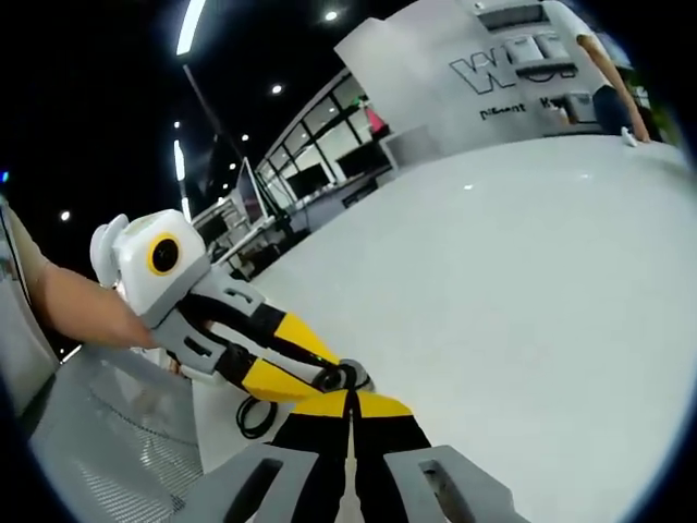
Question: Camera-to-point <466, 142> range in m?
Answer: Looking through the camera, point <466, 142> is about 1.80 m away.

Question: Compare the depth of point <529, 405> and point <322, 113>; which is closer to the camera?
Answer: Of point <529, 405> and point <322, 113>, the one in front from the camera's view is point <529, 405>.

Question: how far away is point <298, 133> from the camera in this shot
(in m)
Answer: Point <298, 133> is at a depth of 3.61 m.

